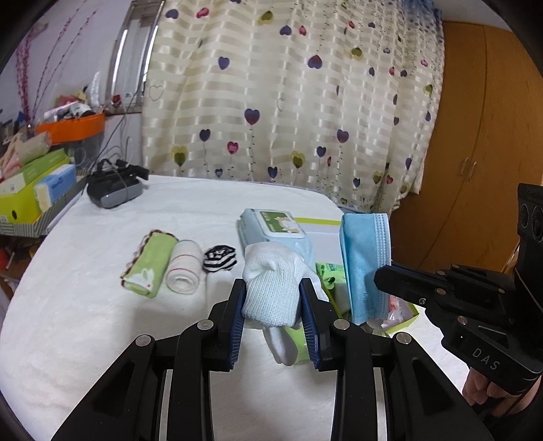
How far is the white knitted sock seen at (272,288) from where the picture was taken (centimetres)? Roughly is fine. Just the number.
10

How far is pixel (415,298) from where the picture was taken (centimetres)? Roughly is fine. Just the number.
10

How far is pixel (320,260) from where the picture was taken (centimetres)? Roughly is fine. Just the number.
38

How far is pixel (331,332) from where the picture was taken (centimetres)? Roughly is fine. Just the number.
7

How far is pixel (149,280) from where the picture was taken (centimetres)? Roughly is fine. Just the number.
23

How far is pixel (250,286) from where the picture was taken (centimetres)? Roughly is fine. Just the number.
10

